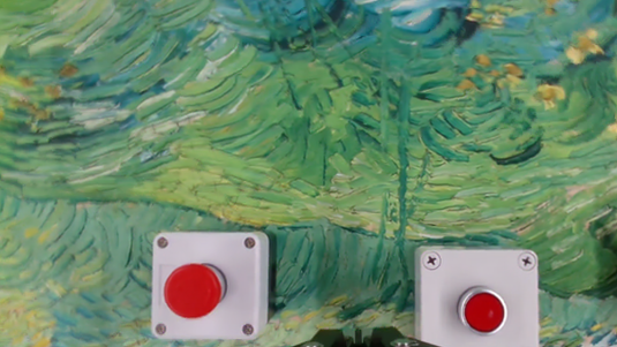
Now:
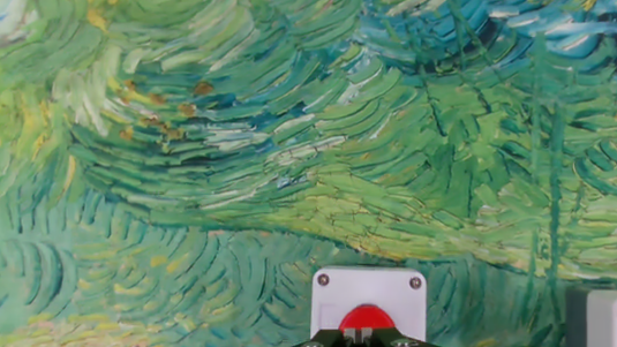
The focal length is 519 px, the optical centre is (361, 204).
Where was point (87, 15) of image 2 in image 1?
out of view
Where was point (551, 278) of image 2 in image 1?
[400, 239]
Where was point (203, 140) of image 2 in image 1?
[69, 119]
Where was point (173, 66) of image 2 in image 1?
[39, 50]
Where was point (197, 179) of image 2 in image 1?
[65, 155]
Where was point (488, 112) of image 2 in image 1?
[340, 86]
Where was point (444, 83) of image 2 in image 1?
[298, 59]
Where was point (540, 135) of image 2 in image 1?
[388, 107]
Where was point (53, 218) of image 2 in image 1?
out of view
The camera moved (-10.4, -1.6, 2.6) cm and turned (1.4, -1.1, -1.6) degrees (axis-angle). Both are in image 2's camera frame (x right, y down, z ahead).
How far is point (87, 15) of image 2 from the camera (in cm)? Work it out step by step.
Match in image 1: out of view, so can't triangulate
Depth ≈ 40.9 cm
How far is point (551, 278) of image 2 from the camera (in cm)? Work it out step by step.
Match in image 1: (400, 239)
Lens distortion: small
Without the rotation = (400, 239) rotated by (-1.4, 1.1, 1.6) degrees = (409, 253)
Parallax in x = 409 − 551 = -142 px
Pixels from centre = 409 − 361 = 48 px
Depth = (focal length × move right − pixels from centre × move ahead) ÷ parallax = (519 × (-10.4) − 48 × 2.6) ÷ (-142) = (-5397.6 − 124.8) ÷ (-142) = -5522.4 ÷ (-142) = 38.9 cm
